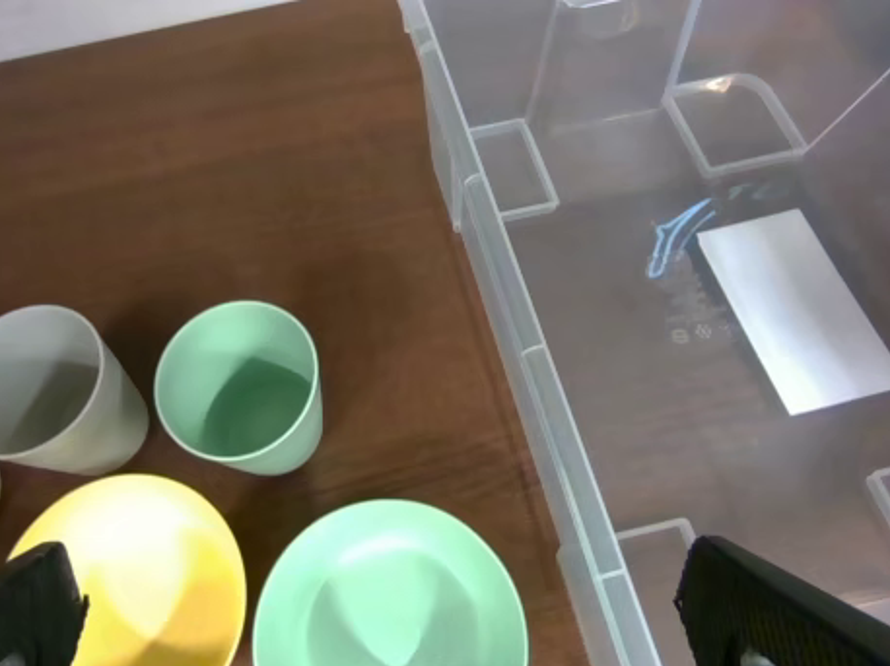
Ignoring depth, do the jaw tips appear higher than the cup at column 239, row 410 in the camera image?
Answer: no
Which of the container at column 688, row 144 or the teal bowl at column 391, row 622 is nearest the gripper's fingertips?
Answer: the teal bowl
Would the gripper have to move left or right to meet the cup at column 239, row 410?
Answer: left
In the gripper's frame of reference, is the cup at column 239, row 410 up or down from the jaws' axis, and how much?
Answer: 5 inches down
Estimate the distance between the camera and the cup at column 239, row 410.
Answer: 14 inches
